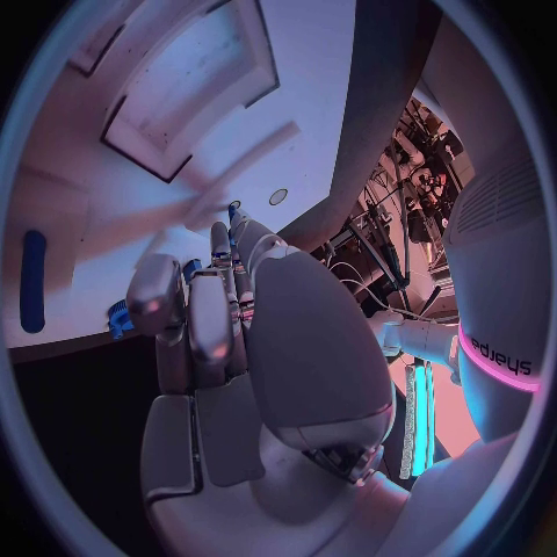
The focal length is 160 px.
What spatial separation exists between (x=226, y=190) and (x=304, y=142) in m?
0.07

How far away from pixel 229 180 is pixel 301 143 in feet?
0.21

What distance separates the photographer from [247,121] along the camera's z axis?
7.3cm

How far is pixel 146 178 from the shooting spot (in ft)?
0.22

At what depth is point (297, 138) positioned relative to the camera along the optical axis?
0.10 meters

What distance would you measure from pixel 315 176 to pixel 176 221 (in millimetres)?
152

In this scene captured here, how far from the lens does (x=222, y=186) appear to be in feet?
0.35

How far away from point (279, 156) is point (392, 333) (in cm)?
50.4

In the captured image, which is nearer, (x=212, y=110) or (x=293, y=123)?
(x=212, y=110)

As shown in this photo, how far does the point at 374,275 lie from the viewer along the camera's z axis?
1312 mm

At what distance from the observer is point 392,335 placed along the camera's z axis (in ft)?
1.27

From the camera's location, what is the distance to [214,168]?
9.2 centimetres

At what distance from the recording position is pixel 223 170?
0.10 metres

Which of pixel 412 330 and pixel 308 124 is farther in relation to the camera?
pixel 412 330

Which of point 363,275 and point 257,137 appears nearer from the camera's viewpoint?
point 257,137

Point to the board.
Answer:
(105, 222)

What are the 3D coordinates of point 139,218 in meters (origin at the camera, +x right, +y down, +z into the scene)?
(-0.095, -0.034, 0.084)

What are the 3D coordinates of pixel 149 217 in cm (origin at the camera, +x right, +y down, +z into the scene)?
(-9.1, -3.5, 8.9)
